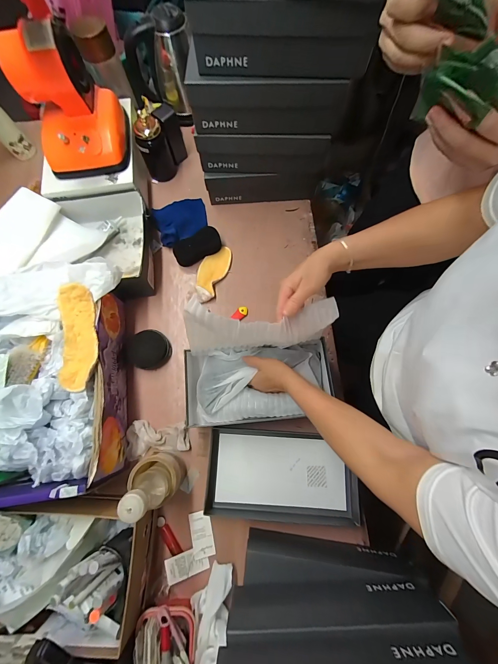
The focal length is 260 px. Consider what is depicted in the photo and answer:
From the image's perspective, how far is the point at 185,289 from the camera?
0.680 m

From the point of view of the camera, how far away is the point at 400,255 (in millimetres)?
392

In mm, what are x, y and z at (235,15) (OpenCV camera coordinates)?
(-21, -484, 398)

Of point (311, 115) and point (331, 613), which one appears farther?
point (311, 115)

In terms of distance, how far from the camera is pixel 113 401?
52.6 centimetres

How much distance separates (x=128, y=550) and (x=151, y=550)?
0.053 metres

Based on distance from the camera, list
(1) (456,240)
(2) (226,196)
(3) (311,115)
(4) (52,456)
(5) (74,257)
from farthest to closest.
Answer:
(2) (226,196) → (5) (74,257) → (3) (311,115) → (4) (52,456) → (1) (456,240)

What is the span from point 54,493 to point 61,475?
0.109ft

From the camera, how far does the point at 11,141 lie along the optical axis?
73.7 centimetres

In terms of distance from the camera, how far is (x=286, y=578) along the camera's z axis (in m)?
0.422

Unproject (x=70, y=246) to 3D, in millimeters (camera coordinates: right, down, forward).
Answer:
(-428, -204, 623)

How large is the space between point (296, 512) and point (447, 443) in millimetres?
406

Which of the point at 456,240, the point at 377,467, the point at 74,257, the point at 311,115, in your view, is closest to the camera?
the point at 377,467

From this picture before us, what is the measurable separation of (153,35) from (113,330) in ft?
2.455

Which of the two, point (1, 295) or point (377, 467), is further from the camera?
point (1, 295)

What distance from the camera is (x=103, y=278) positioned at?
0.514 meters

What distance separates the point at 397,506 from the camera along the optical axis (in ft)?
0.925

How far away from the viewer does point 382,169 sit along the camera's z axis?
1.097 meters

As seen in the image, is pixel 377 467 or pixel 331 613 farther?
pixel 331 613

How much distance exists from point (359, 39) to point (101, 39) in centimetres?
58.0

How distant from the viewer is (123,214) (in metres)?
0.714

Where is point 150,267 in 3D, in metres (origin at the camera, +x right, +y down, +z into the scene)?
(-0.242, -0.158, 0.640)

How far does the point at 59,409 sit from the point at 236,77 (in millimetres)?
686
